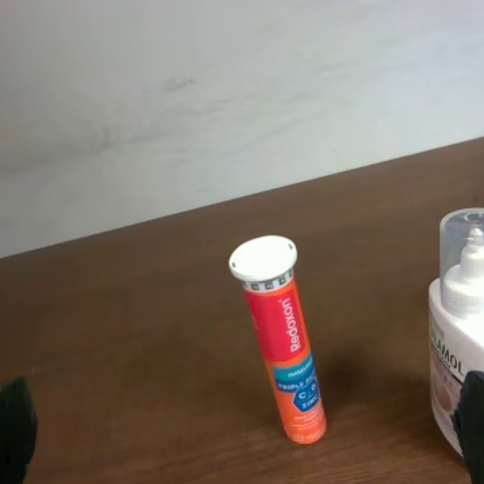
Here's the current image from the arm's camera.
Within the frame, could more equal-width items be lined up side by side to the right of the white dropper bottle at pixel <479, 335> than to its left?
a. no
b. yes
a.
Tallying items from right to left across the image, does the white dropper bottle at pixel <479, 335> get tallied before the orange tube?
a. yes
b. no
a.
